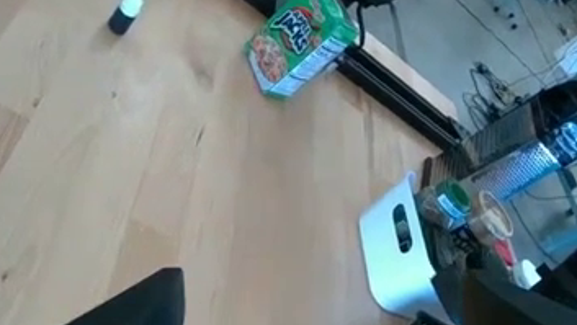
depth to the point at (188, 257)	421 mm.
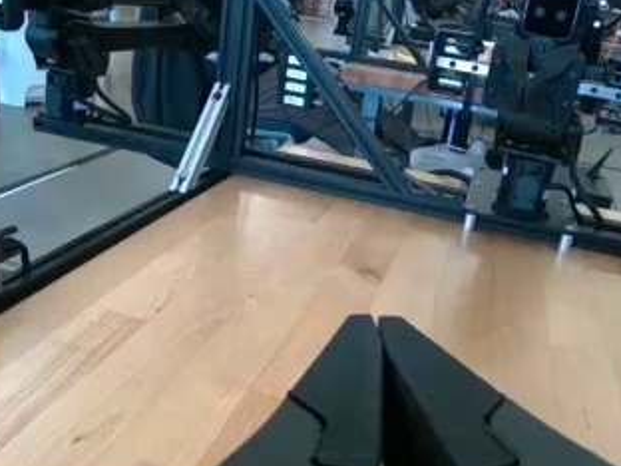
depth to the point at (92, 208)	2913 mm.
